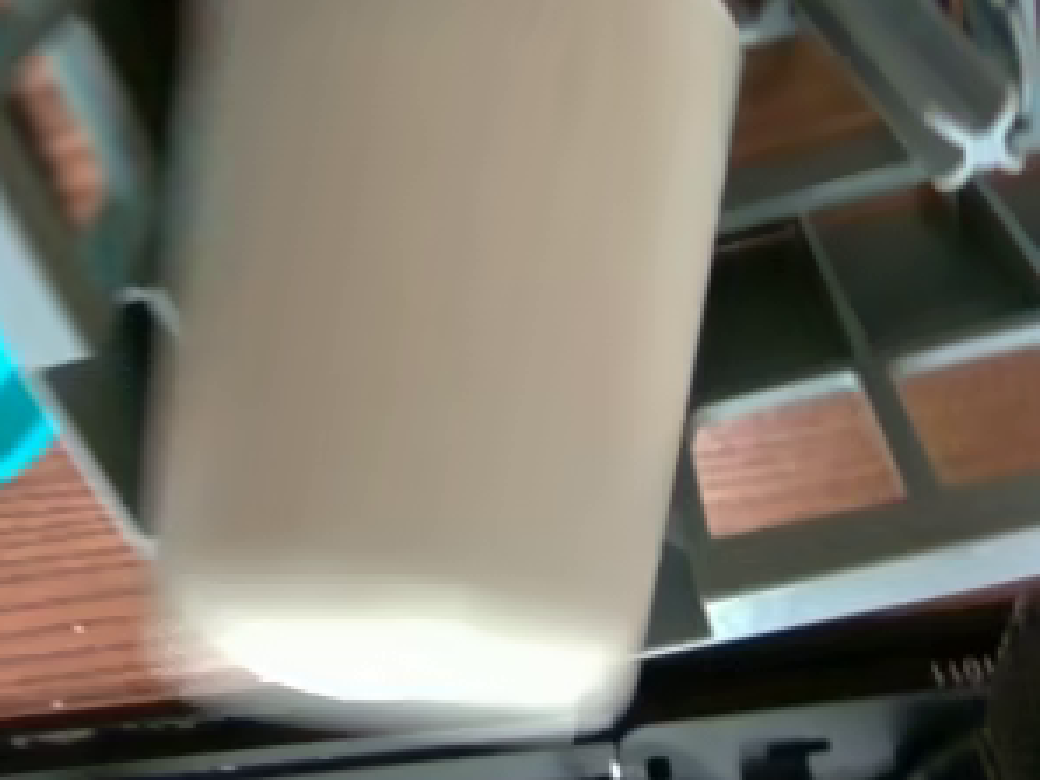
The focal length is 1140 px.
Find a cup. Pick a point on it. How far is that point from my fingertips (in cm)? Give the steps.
Where the fingertips would meet: at (446, 650), depth ≈ 9.5 cm
Cup: at (442, 274), depth ≈ 12.2 cm
Forward = object depth - fingertip depth = 12.2 - 9.5 = 2.7 cm
Right of the fingertips ≈ 0.0 cm
Down from the fingertips ≈ -3.0 cm
Total distance = √(forward² + right² + down²) = √(2.7² + 0.0² + (-3.0)²) = 4.0 cm
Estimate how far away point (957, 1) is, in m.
0.200
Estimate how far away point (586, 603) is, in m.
0.120
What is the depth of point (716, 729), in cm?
29.0
